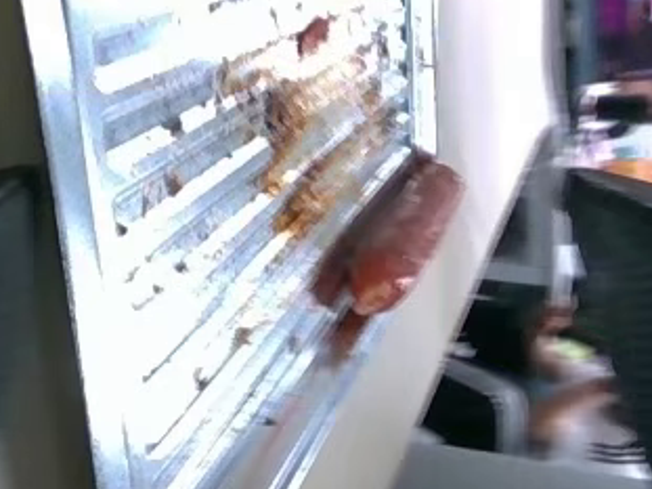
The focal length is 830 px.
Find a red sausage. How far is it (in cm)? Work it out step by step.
Pixel: (399, 244)
Edge pixels: (372, 223), (431, 255)
Span in the image = √((431 − 372)² + (255 − 223)²) = 67 px
Actual span ≈ 1.8 cm
Depth = focal length × actual span ÷ span in the image = 830 × 1.8 ÷ 67 = 22.3 cm
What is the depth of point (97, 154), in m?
0.116
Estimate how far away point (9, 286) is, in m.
0.083
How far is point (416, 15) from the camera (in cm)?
27.3
